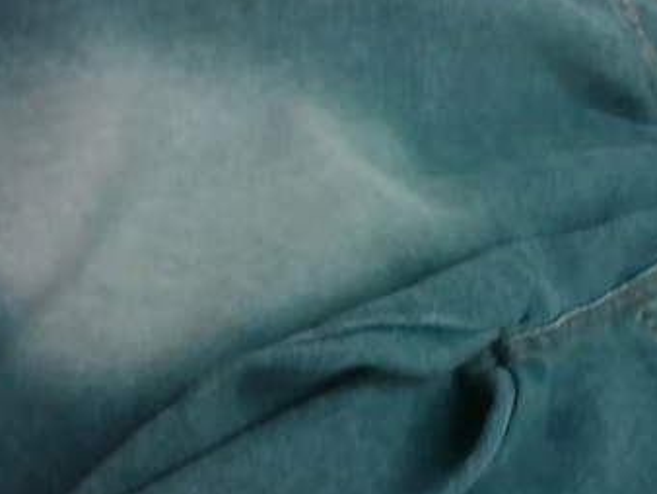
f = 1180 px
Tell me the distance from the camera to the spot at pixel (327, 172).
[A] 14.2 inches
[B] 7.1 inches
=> A
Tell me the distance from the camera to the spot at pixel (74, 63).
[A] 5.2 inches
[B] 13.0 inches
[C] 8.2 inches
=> B
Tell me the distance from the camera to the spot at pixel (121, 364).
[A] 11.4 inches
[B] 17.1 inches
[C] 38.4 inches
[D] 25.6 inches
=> A
